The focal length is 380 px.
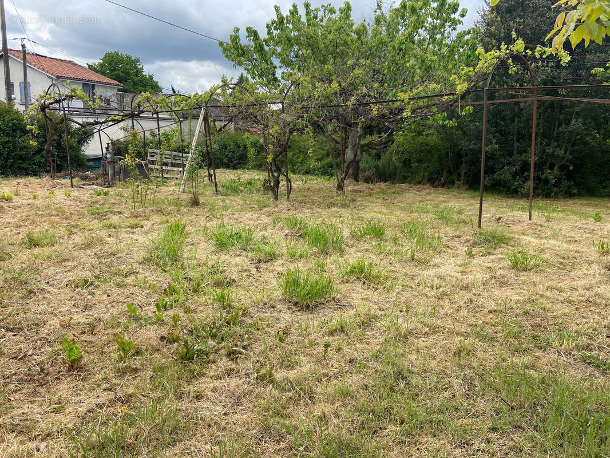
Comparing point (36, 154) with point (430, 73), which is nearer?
point (430, 73)

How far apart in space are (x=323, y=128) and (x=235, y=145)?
29.0 ft

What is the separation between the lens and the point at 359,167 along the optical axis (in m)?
13.5

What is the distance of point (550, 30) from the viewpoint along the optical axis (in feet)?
32.9

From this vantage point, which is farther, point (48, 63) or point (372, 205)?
point (48, 63)

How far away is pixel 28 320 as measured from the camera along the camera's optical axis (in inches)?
113

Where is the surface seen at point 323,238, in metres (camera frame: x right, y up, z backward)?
(0.24, -0.12, -4.84)

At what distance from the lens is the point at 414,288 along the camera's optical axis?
3.61 metres

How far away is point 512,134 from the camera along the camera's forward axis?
36.3ft

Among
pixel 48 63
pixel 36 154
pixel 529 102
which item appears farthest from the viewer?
pixel 48 63

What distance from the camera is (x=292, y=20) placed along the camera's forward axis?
981 cm

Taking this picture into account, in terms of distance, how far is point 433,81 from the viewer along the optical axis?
367 inches

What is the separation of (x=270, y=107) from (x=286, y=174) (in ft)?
4.73

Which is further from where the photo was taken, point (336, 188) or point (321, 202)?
point (336, 188)

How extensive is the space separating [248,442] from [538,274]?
3.45m

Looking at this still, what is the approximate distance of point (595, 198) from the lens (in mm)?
10352

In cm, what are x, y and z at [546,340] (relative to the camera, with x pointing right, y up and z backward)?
(171, -79, -266)

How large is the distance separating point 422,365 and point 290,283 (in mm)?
1409

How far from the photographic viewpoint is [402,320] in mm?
2963

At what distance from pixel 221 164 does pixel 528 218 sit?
1411 centimetres

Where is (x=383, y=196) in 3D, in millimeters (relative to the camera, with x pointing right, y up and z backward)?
(2081, 855, -9961)

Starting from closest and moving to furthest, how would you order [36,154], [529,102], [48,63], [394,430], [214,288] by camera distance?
1. [394,430]
2. [214,288]
3. [529,102]
4. [36,154]
5. [48,63]

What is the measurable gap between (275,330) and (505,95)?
1070cm
